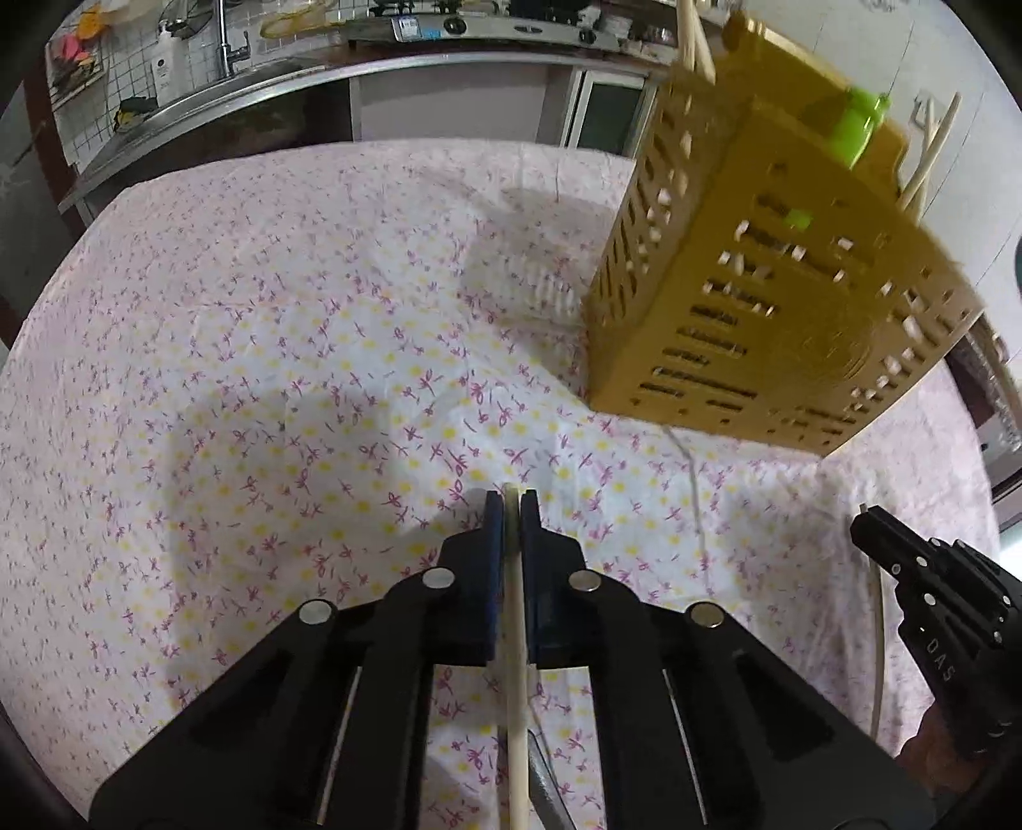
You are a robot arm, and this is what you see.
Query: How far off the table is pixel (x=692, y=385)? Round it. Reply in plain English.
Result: Relative to the table, the height of pixel (x=692, y=385) is 3 cm.
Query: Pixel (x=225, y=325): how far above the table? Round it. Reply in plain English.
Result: Measured up from the table, pixel (x=225, y=325) is at 0 cm.
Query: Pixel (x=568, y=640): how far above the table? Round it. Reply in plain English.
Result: Measured up from the table, pixel (x=568, y=640) is at 5 cm.
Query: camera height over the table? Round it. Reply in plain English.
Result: The camera is 13 cm above the table.
